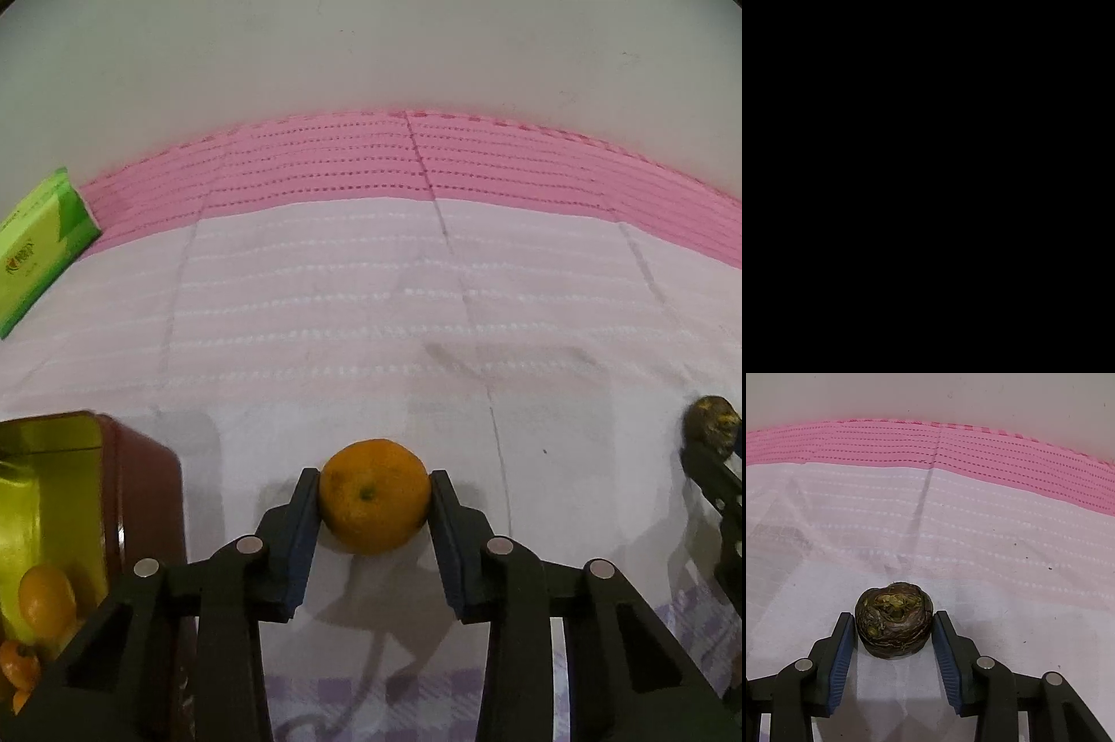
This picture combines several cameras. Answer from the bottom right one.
estimated depth of the dark brown wrinkled fruit at x=893, y=623: 10.5 cm
camera-to-spot at pixel x=973, y=545 distance: 16.9 cm
measured depth of the spot at pixel x=805, y=381: 26.5 cm
